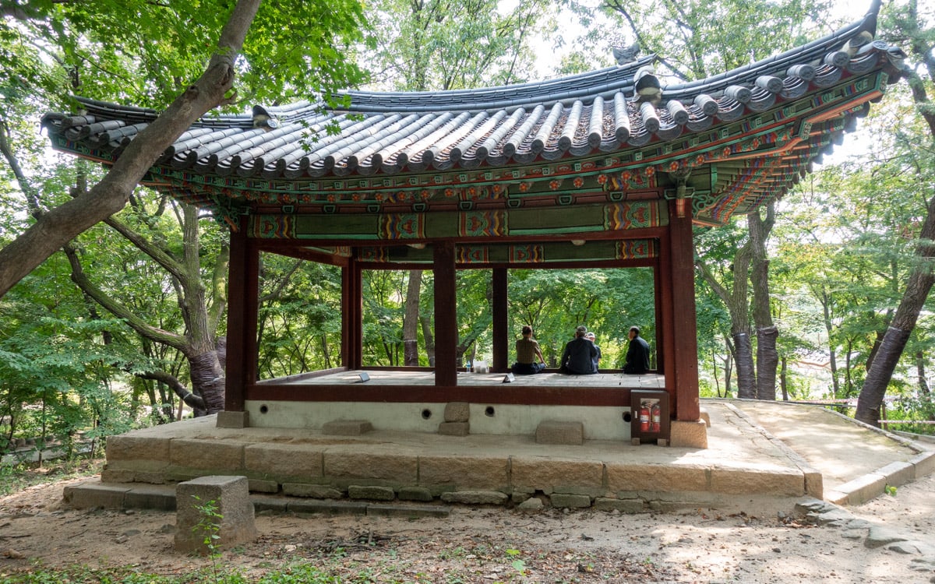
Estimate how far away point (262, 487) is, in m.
6.578
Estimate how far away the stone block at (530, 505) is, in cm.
581.6
